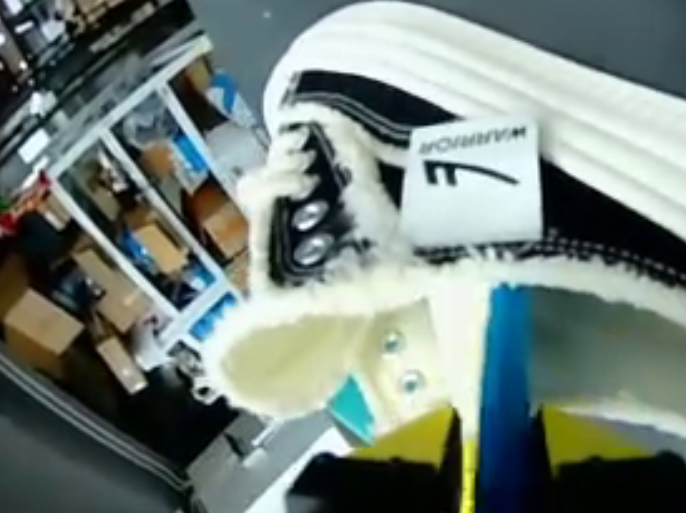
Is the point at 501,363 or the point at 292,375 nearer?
the point at 501,363

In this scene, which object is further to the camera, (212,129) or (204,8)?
(212,129)

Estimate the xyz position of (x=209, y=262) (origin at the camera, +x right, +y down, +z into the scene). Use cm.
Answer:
(-79.0, 4.7, 304.3)

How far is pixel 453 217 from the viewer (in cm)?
12.5

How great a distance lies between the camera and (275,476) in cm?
395.5

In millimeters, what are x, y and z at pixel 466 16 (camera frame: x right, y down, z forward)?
(38, -79, 157)

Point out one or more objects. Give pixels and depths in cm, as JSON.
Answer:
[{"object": "shoe", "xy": [581, 242], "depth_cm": 10.7}]

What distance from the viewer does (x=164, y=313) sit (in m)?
3.115

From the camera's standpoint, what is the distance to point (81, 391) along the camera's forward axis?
3.610 metres

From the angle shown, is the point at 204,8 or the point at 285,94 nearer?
the point at 285,94

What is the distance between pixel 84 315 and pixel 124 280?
36.8 centimetres

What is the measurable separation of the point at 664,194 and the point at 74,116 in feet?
10.470

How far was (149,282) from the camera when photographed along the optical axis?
9.591 ft

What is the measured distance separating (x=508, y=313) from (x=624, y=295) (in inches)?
1.15

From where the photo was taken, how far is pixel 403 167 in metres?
0.146

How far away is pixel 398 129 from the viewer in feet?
0.503

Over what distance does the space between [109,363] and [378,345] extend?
317.5 centimetres

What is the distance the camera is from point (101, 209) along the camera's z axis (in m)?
2.757
